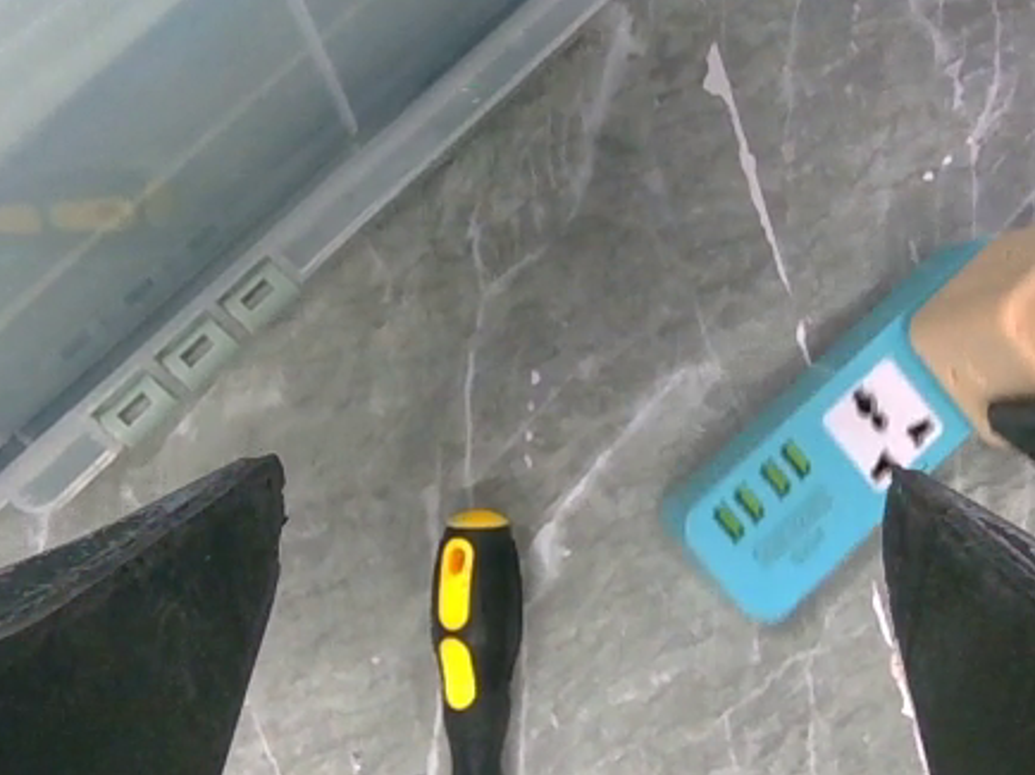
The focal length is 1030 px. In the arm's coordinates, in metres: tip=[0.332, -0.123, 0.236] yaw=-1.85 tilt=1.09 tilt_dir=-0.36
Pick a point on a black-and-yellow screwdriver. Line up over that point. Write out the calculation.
Black-and-yellow screwdriver: at (480, 594)
Going straight down, the gripper lands at: (514, 528)
Error right in the image ≈ -0.011 m
Error up in the image ≈ -0.022 m
Image right, in the arm's axes = (cos(yaw), sin(yaw)) = (cos(-1.85), sin(-1.85)) = (-0.276, -0.961)
Image up, in the arm's axes = (-sin(yaw), cos(yaw)) = (0.961, -0.276)
Move = error right · image right + error up · image up = -0.011 · (-0.276, -0.961) + (-0.022) · (0.961, -0.276) = (-0.018, 0.017) m
New position = tip + move = (0.332, -0.123) + (-0.018, 0.017) = (0.314, -0.106) m
Distance to move = √((-0.018)² + 0.017²) = 0.025 m
Lined up to begin with (within 0.02 m)? 0.025 ≥ 0.02, so no
